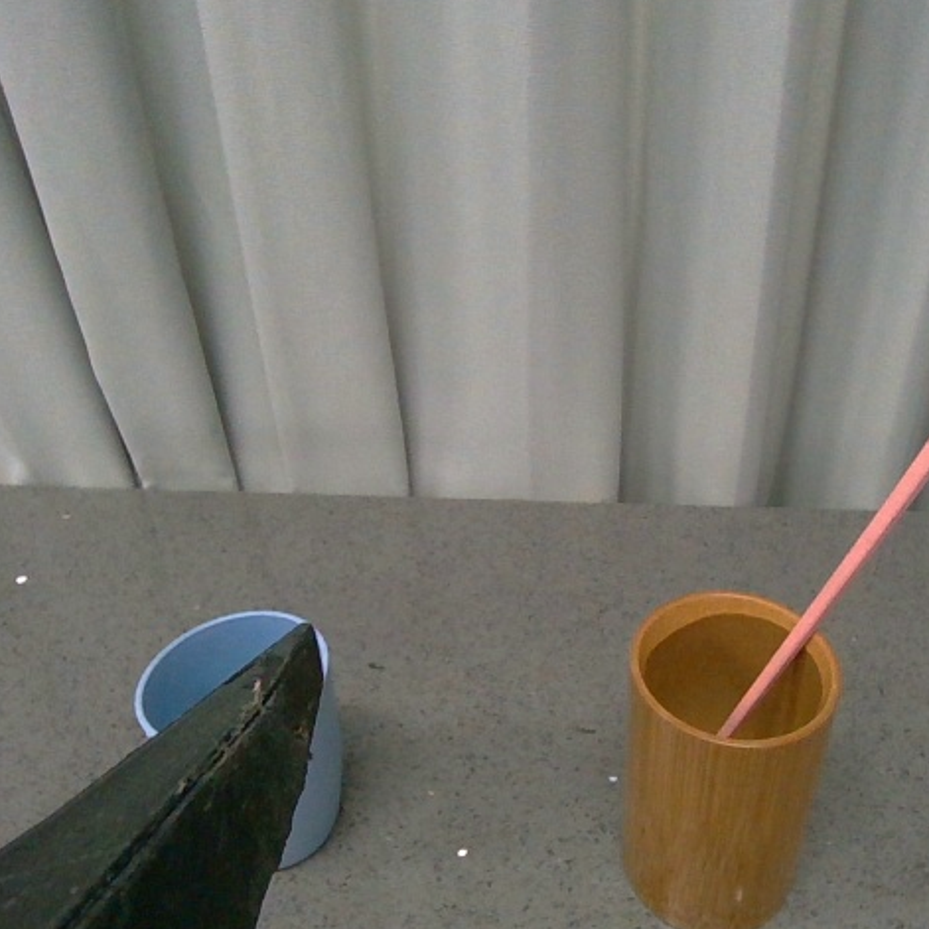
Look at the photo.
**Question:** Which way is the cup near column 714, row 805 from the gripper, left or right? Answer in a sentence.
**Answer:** To bring the tool in line with the cup near column 714, row 805, nudge it right.

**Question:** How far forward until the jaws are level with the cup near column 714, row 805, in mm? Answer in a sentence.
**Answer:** In the gripper's forward direction, the gap from the tips to the cup near column 714, row 805 measures 118 mm.

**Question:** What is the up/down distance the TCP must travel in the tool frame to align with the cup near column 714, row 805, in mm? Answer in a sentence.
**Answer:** In the tool frame, the up-or-down offset from the tool line to the cup near column 714, row 805 is 190 mm down.

